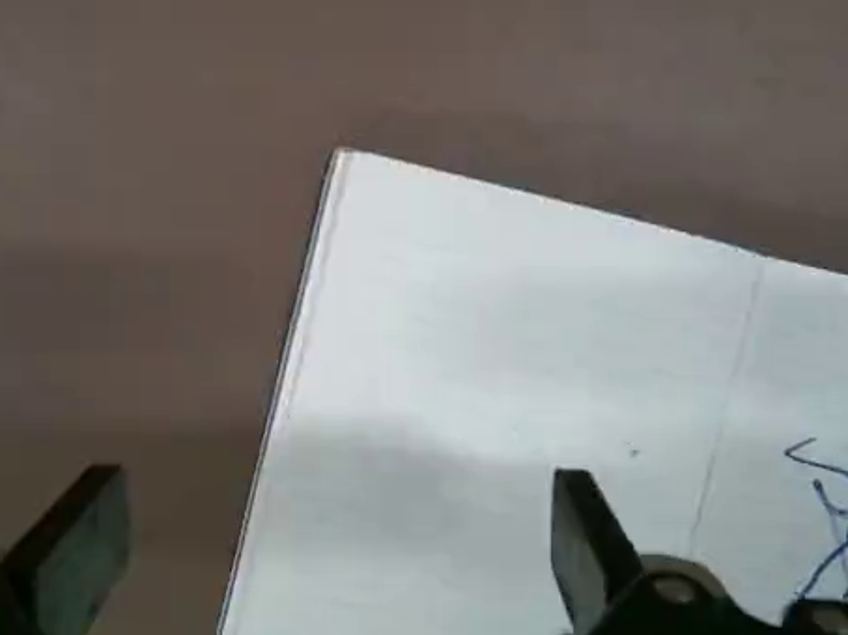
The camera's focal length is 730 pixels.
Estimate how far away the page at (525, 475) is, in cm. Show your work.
Physical size ~ 14.2 cm
Endpoints: (273, 413), (696, 517)
Apparent size = sqrt((696 - 273)**2 + (517 - 413)**2) = 436 px
Depth = focal length * physical size / apparent size = 730 * 14.2 / 436 = 23.8 cm
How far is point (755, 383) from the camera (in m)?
0.234
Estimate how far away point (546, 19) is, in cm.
23.5
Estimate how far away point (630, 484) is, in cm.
23.4
